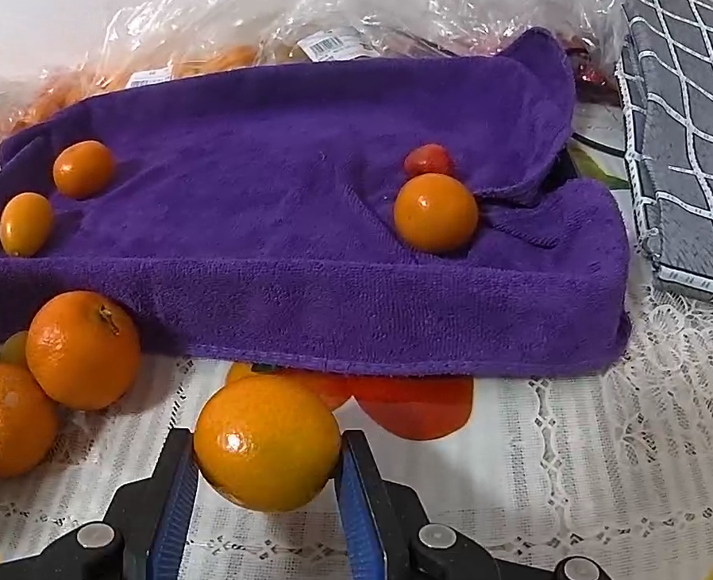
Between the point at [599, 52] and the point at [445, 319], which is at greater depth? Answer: the point at [599, 52]
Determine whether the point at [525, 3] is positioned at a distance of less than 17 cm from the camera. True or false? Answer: false
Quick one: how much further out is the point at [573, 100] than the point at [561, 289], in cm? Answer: 12.7 cm
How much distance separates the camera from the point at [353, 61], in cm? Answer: 29.4 cm
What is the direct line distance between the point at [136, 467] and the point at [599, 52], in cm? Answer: 34.8 cm
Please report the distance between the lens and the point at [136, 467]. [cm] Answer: 13.9 cm
